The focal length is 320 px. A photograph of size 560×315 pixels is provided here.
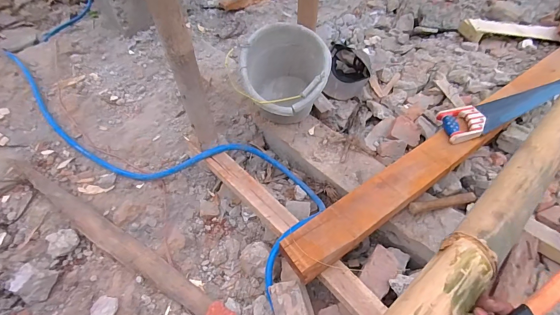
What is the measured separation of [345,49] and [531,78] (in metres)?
0.666

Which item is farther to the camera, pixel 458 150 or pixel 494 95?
pixel 494 95

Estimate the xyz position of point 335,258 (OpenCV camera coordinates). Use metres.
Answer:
(0.124, 0.222, 0.679)

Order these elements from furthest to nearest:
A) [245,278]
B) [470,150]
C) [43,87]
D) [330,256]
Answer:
[43,87], [470,150], [245,278], [330,256]

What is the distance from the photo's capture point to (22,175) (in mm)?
1015

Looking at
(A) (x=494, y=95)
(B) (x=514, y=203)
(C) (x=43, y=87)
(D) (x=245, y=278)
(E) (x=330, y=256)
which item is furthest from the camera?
(C) (x=43, y=87)

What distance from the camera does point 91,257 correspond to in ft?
2.652

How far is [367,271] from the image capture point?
0.744 meters

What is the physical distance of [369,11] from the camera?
160.3cm

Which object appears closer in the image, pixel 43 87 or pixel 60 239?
pixel 60 239

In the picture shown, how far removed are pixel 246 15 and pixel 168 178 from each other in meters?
0.985

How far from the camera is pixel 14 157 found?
1.062 m

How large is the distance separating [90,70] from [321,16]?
1.070m

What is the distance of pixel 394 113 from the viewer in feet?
3.576

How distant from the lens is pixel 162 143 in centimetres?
105.5

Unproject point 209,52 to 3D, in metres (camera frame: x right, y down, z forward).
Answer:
(-0.294, -0.442, 1.362)

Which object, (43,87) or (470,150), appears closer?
(470,150)

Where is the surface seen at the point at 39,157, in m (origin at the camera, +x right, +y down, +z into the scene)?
(-0.783, 0.004, 1.065)

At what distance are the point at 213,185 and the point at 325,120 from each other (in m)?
0.433

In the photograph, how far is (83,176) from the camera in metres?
1.005

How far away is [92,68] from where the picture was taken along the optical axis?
1328mm

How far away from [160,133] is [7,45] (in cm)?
132.8

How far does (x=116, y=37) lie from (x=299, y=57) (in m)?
0.885
